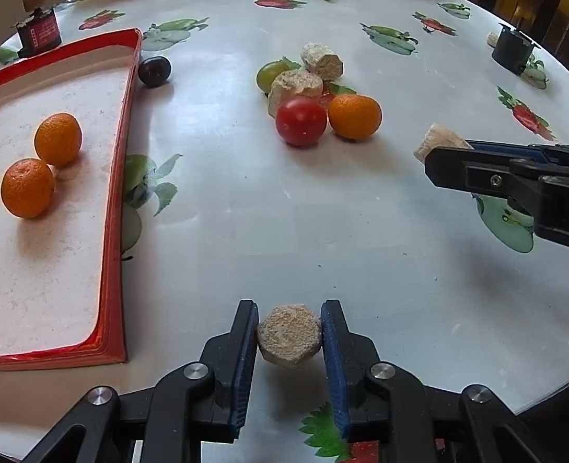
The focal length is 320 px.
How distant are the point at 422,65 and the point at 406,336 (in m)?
0.301

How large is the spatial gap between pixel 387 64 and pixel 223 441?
0.337 m

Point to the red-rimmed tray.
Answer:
[116,208]

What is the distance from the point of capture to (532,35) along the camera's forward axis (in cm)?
92.8

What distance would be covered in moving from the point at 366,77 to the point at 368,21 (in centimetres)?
18.2

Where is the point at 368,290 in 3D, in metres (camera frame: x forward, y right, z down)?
(0.152, 0.041, 0.029)

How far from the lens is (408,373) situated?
3.00 inches

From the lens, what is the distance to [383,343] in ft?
0.449

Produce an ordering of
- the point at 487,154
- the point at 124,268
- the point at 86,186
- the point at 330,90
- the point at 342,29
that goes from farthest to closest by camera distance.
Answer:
the point at 342,29, the point at 330,90, the point at 86,186, the point at 124,268, the point at 487,154

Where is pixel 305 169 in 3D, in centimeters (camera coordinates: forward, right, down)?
(19.2, 1.3, -3.7)

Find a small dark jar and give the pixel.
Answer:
[39,30]

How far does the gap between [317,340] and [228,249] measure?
70 mm

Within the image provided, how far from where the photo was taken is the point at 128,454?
0.202 feet

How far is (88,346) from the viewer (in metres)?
0.094

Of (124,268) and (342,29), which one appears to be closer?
(124,268)

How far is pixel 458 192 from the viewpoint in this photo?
0.195 metres

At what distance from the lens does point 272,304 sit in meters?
0.145

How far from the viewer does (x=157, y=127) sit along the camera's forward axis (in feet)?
0.675
